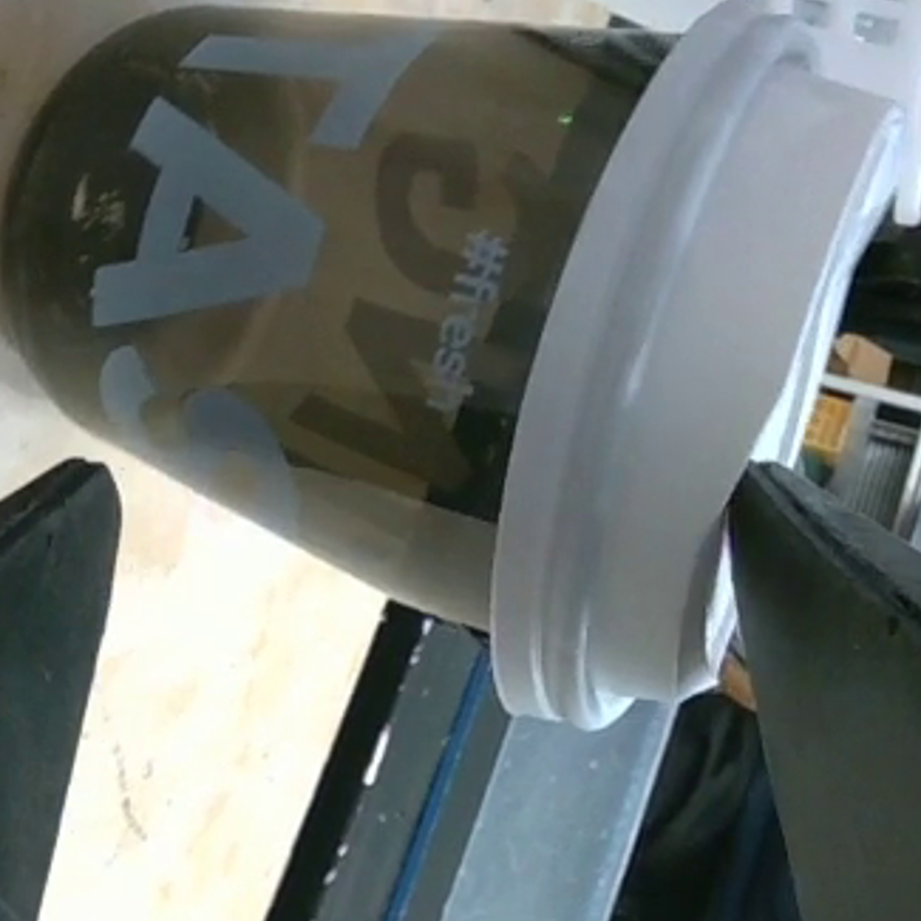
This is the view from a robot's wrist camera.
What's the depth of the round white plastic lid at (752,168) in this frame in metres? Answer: About 0.117 meters
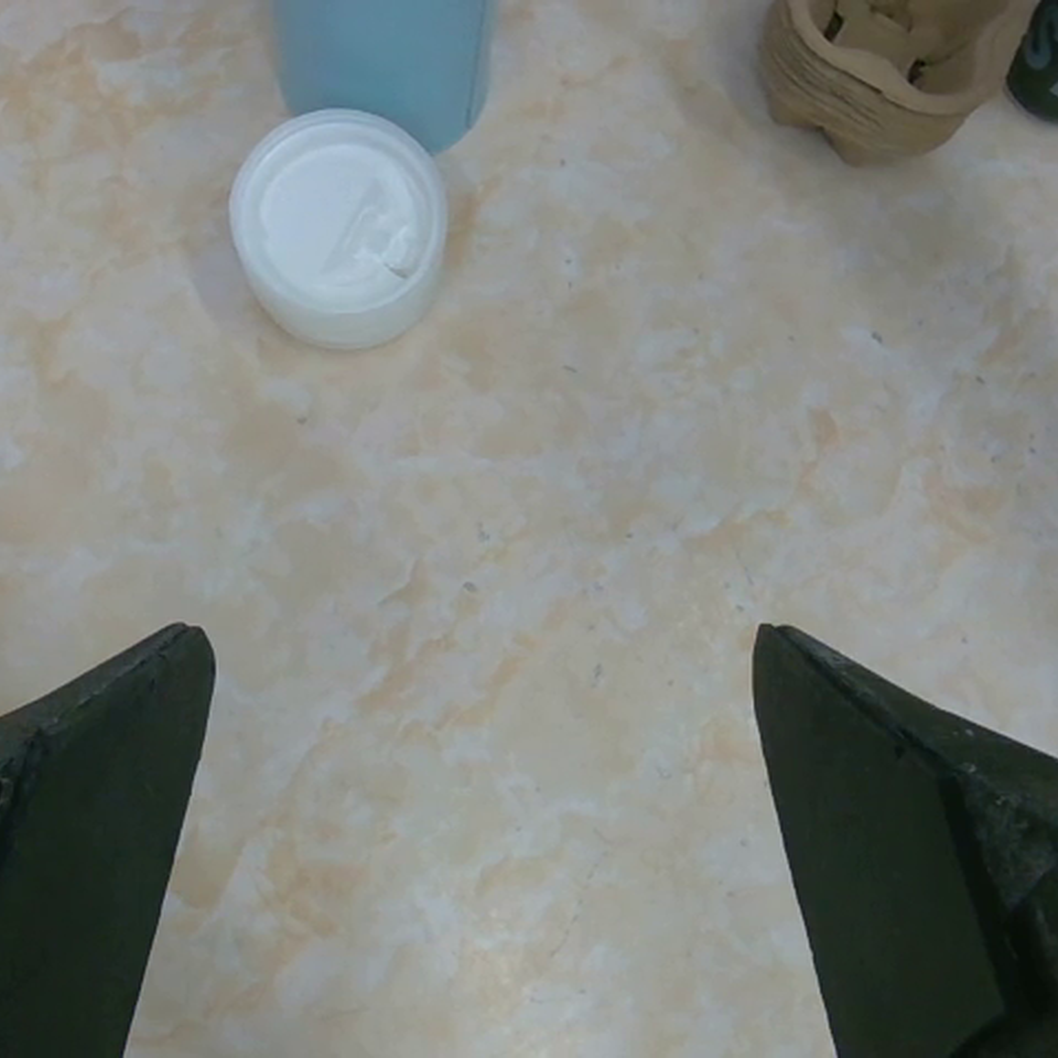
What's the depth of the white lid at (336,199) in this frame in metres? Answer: About 0.417 meters
